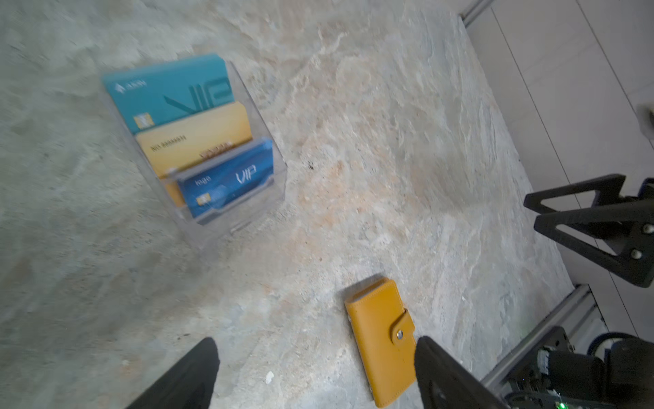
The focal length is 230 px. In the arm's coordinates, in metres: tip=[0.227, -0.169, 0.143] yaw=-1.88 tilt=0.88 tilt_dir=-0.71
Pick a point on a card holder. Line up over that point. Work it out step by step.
Card holder: at (380, 340)
Spot straight below the gripper: (247, 322)
Offset right in the image ≈ 0.141 m
Offset up in the image ≈ -0.022 m
Image right, in the arm's axes = (cos(yaw), sin(yaw)) = (cos(-1.88), sin(-1.88)) = (-0.304, -0.953)
Image up, in the arm's axes = (-sin(yaw), cos(yaw)) = (0.953, -0.304)
Move = offset right × image right + offset up × image up = 0.141 × (-0.304, -0.953) + (-0.022) × (0.953, -0.304) = (-0.064, -0.128) m
New position = tip + move = (0.227, -0.169) + (-0.064, -0.128) = (0.163, -0.297) m
Distance to move = √((-0.064)² + (-0.128)²) = 0.143 m
Already lined up (within 0.02 m)? 0.143 ≥ 0.02, so no
